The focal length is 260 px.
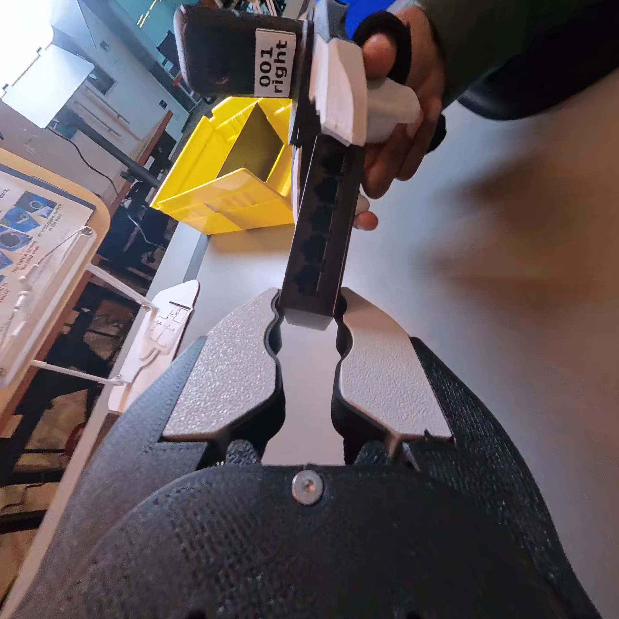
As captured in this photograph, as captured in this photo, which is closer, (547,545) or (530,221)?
(547,545)

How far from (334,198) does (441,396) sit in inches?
3.37

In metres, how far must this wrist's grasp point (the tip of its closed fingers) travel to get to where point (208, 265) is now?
0.37

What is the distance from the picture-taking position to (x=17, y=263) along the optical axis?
306 mm

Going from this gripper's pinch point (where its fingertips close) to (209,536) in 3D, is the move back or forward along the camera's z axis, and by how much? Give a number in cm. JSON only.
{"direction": "back", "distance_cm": 10.1}

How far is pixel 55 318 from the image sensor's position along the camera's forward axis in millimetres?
315

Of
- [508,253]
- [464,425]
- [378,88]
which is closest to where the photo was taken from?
[464,425]

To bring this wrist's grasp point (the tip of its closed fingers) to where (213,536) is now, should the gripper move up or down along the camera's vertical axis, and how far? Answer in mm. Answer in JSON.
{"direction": "down", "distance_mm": 47}

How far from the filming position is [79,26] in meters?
0.48

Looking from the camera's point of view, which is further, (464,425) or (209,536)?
(464,425)

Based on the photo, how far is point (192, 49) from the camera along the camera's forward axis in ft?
0.56

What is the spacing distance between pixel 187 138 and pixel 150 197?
3719 millimetres

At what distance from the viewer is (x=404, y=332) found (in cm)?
9.7

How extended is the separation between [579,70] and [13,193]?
587 millimetres

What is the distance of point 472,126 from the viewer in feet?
0.82

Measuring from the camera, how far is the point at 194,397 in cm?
7.1

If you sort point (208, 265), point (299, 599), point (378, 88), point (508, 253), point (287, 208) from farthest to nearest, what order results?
1. point (208, 265)
2. point (287, 208)
3. point (508, 253)
4. point (378, 88)
5. point (299, 599)

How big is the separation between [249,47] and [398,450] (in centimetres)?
25.4

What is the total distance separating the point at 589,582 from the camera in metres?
0.11

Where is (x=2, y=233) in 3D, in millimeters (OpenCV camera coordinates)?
(-361, -89, 306)

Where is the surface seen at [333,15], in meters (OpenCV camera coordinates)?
(0.012, -0.144, 0.128)

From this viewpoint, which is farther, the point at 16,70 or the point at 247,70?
the point at 16,70

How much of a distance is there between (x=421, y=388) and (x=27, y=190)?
50.0cm

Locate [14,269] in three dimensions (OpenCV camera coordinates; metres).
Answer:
(-0.343, -0.047, 0.302)

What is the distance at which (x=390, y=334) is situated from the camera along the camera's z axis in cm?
9.6

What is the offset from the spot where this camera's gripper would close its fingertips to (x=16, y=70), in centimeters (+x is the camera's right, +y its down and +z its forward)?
(-53.9, -43.1, 33.4)

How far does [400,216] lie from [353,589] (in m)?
0.27
